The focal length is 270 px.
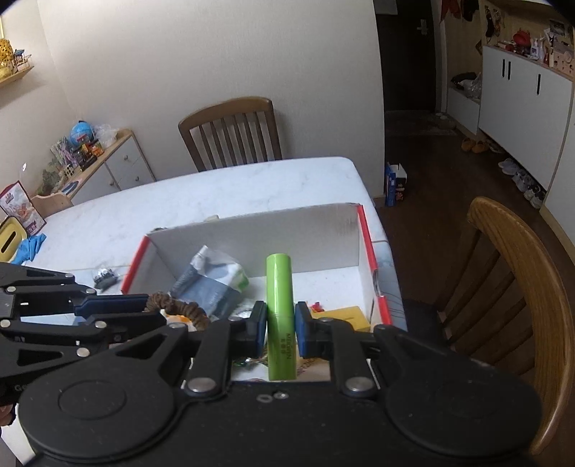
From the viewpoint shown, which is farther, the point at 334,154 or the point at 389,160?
the point at 389,160

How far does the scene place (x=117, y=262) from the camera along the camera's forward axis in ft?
1.569

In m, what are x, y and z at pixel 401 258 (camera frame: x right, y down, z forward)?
(0.602, 0.062, 1.255)

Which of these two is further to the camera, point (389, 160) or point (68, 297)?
point (389, 160)

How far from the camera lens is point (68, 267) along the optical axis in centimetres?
51.0

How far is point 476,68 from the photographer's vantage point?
1581 mm

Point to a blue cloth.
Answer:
[31, 248]

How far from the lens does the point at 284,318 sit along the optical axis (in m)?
0.133

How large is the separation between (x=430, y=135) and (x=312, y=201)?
90.57 inches

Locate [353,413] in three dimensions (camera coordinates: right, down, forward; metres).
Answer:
(0.015, 0.036, 0.048)

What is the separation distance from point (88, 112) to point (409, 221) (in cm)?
193.6

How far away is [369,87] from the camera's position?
40.77 inches

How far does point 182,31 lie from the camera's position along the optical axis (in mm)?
839

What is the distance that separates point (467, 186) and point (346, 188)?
1.614 metres

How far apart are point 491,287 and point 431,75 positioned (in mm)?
2359

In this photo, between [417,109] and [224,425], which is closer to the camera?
[224,425]

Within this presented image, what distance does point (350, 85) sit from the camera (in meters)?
1.037

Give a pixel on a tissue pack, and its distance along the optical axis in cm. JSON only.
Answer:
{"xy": [212, 280], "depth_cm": 31.3}

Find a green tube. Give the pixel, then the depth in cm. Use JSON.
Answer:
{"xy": [280, 305], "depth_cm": 13.7}

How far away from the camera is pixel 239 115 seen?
1.124 meters
